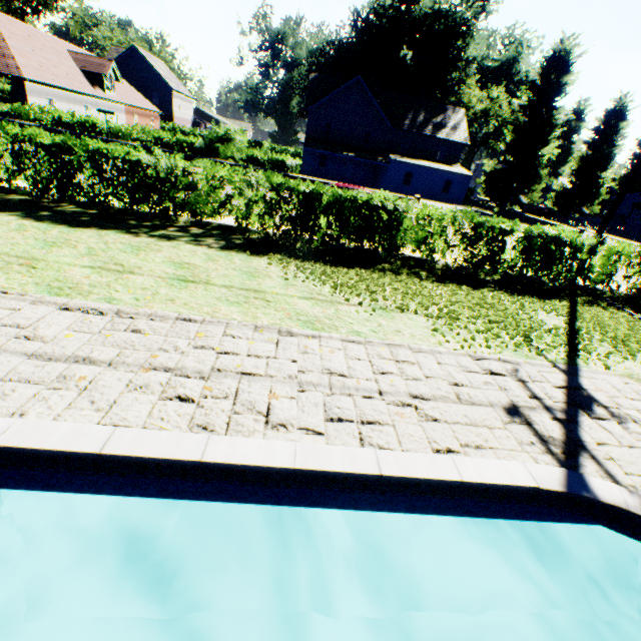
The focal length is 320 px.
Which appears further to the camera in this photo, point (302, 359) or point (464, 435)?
point (302, 359)

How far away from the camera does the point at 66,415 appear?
3.05 m

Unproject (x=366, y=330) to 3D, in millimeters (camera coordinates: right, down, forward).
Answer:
(814, 170, 5723)

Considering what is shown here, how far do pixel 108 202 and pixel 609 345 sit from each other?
13.1 m

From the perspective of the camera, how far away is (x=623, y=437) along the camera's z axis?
432cm

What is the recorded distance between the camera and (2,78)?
23.3 metres

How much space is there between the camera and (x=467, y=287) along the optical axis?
29.3 feet

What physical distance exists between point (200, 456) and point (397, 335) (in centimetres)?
392

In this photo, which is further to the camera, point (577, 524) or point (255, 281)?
point (255, 281)

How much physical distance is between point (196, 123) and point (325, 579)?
75.0 meters

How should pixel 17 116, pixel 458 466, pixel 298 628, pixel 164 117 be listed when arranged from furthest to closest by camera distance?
1. pixel 164 117
2. pixel 17 116
3. pixel 298 628
4. pixel 458 466

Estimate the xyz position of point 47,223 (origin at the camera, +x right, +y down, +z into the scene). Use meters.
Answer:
(-6.42, -2.27, 7.54)

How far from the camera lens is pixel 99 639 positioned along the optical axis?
3893 millimetres

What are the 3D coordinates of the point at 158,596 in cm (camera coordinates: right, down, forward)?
(-203, 347, 403)

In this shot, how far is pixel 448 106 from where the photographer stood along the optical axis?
142ft

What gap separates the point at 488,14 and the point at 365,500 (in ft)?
209

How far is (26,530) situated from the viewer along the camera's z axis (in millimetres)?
3254

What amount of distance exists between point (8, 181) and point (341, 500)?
11.6 meters

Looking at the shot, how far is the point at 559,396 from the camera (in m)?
4.94

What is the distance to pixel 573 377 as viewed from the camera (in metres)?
5.57

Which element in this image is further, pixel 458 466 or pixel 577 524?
pixel 577 524

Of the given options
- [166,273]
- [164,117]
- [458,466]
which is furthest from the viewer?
[164,117]

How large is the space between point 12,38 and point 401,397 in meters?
40.2
